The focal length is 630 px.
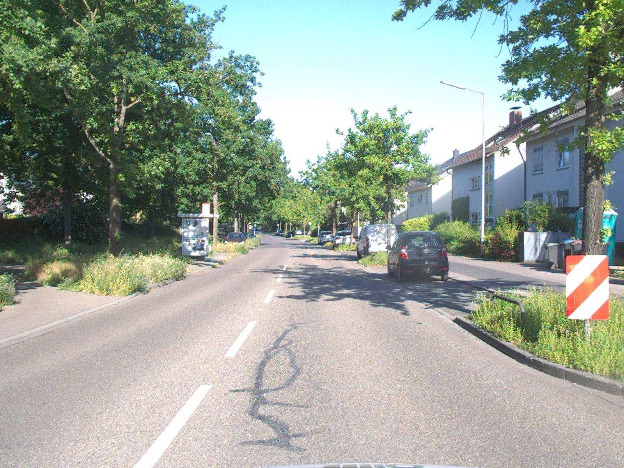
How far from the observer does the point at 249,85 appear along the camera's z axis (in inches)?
835

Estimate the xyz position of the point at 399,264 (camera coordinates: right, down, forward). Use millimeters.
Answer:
(2843, 939, 20241)

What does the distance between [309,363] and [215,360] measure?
3.70ft

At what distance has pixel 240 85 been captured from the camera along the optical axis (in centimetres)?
2146

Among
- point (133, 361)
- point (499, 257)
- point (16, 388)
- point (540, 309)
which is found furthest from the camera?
point (499, 257)

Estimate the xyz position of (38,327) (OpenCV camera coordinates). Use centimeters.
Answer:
(-450, 147, 1059)

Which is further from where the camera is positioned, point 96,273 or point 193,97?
point 193,97

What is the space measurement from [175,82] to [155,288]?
20.2 feet

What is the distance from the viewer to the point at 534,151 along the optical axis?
3959 cm

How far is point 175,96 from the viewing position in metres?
20.7

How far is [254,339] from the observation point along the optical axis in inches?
355

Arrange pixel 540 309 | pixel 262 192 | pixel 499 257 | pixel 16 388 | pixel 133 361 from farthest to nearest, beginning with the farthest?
pixel 262 192, pixel 499 257, pixel 540 309, pixel 133 361, pixel 16 388

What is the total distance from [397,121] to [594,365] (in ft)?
76.2

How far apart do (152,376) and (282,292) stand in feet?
30.5

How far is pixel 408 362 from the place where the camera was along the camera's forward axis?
24.4 feet

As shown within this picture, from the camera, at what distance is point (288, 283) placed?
18581mm

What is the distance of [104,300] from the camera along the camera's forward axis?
48.6ft

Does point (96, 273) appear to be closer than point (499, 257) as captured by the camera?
Yes

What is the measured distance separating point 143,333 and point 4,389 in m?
3.41

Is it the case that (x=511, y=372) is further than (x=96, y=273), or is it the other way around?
(x=96, y=273)

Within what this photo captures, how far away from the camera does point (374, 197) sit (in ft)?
172

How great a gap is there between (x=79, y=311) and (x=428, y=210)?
2348 inches

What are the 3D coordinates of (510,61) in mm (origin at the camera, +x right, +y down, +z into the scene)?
(2657, -2209, 8310)
